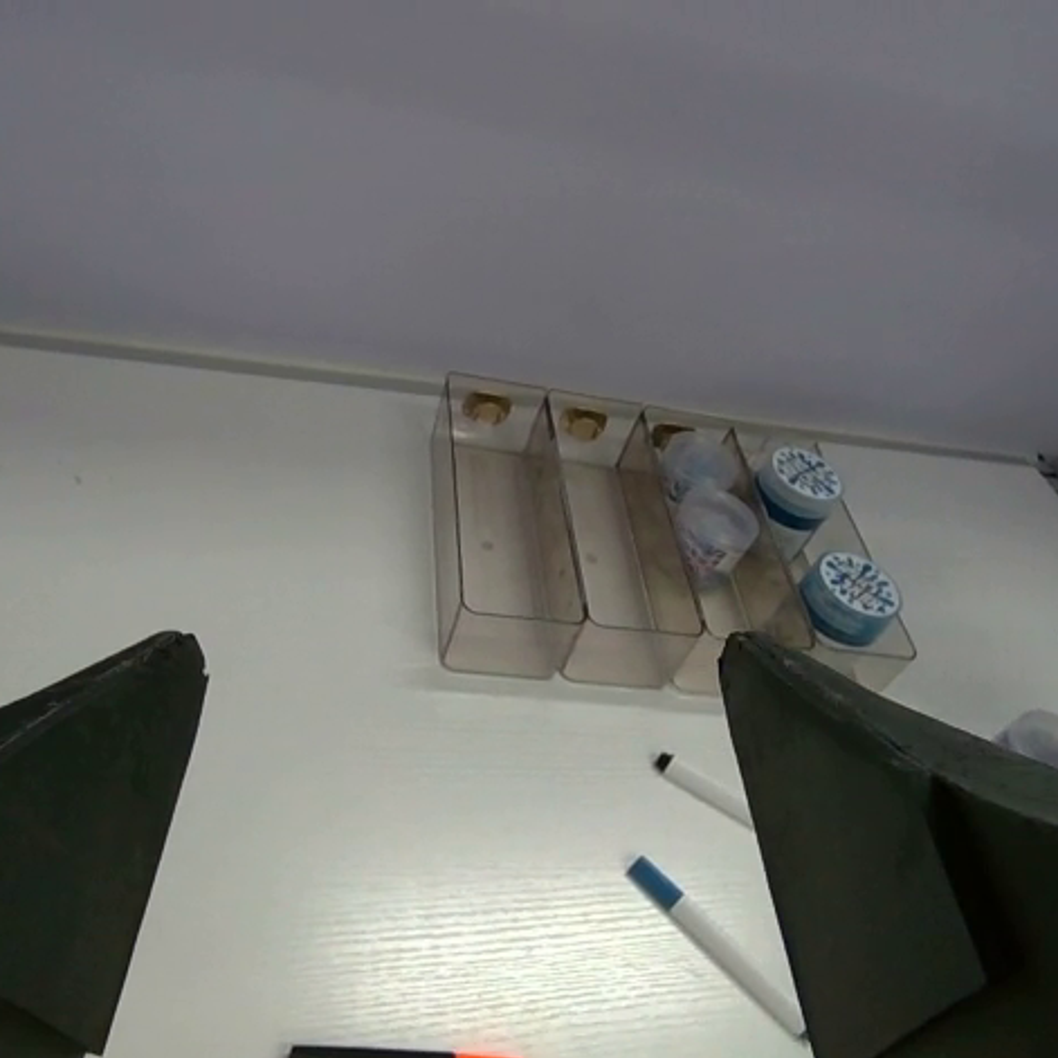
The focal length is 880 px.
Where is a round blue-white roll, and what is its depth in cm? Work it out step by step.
Pixel: (854, 600)
Endpoints: (811, 567), (883, 628)
Span in the image = √((883 - 811)² + (628 - 567)²) = 94 px
True span ≈ 6.1 cm
Depth = focal length × true span / span in the image = 880 × 6.1 / 94 = 57.1 cm
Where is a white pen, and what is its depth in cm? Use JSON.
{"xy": [708, 791], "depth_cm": 53.5}
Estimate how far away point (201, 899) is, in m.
0.420
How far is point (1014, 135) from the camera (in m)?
0.689
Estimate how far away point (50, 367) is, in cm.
64.4
